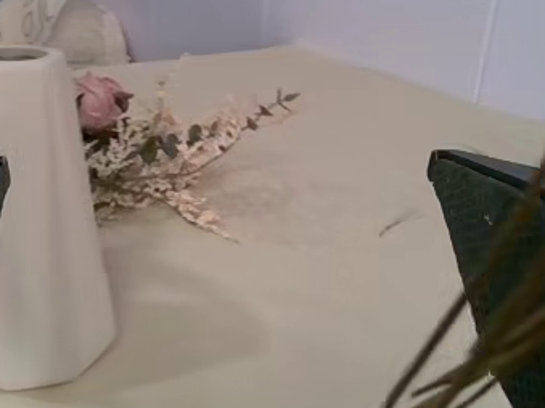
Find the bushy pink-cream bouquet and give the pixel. (148, 145)
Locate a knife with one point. Not in view
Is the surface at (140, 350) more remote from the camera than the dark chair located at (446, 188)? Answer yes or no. Not in this picture
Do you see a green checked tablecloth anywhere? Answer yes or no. No
